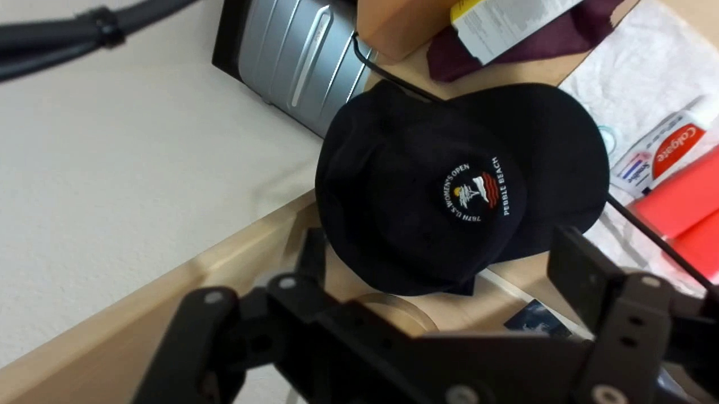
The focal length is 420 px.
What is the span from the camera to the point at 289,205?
16.13 inches

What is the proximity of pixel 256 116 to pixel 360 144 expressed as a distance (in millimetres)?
890

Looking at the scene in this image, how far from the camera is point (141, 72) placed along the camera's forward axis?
3.701 ft

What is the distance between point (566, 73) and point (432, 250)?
201mm

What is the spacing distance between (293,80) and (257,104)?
0.197m

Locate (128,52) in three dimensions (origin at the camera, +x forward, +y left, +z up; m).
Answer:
(1.084, 0.598, 0.389)

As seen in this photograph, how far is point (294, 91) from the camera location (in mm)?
1124

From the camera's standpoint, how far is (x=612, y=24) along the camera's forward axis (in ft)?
1.132

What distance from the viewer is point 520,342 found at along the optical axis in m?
0.095

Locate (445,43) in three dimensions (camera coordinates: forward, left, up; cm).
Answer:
(39.5, -8.2, 15.1)

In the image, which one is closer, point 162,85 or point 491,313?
point 491,313

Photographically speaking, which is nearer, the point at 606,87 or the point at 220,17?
the point at 606,87

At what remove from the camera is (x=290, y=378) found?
0.111 metres

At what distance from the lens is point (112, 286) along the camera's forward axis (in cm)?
57.1

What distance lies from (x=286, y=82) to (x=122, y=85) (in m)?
0.402

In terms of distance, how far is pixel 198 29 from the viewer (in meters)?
1.255

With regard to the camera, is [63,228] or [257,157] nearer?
[63,228]
